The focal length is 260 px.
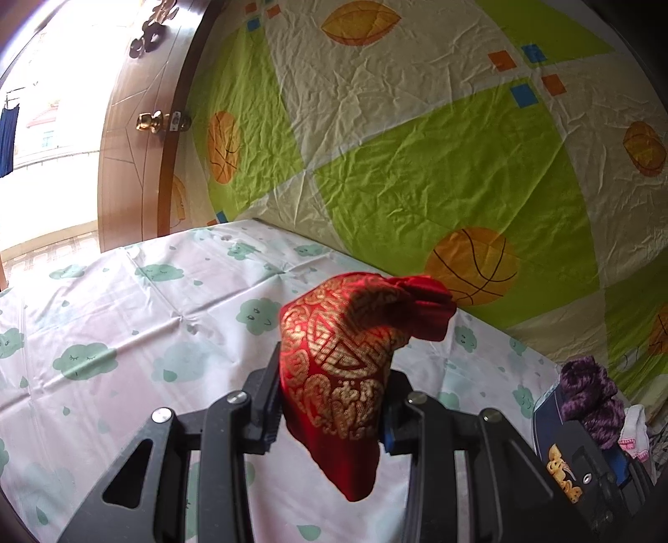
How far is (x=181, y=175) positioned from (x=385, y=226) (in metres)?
0.619

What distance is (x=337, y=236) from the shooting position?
44.7 cm

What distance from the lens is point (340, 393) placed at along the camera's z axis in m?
0.076

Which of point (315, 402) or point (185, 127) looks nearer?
point (315, 402)

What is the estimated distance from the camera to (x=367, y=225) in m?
0.406

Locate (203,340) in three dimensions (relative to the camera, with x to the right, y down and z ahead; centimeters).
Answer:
(-11.2, 5.0, 20.8)

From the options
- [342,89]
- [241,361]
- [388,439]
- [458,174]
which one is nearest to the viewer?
[388,439]

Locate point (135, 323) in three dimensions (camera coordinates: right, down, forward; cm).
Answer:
(-18.3, 3.7, 19.3)

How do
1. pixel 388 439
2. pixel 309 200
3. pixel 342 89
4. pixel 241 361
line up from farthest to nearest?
pixel 309 200 → pixel 342 89 → pixel 241 361 → pixel 388 439

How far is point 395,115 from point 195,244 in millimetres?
372

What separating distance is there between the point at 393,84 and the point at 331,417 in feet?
1.399

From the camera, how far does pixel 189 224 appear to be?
0.667 meters

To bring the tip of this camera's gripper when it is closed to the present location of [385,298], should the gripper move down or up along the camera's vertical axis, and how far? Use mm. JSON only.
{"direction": "up", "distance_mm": 30}

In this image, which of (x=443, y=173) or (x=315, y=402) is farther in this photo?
(x=443, y=173)

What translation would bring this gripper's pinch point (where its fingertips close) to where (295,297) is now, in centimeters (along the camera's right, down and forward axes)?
(-3.8, -2.1, 18.4)

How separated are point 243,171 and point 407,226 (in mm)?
350

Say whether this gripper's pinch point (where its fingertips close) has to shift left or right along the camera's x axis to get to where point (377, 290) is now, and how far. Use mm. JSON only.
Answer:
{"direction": "right", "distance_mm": 21}

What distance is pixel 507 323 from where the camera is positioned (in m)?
0.363

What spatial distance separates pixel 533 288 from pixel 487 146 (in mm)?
229

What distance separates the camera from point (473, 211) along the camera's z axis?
31.3 cm

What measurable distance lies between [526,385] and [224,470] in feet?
1.268

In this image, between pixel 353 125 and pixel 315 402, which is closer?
pixel 315 402

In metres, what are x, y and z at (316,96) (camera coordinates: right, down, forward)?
(-0.017, -0.328, 0.353)

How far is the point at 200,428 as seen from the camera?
6.7cm

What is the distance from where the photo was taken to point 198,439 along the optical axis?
64 mm

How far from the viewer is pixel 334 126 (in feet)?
1.192

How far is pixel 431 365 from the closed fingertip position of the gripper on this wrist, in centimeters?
18.4
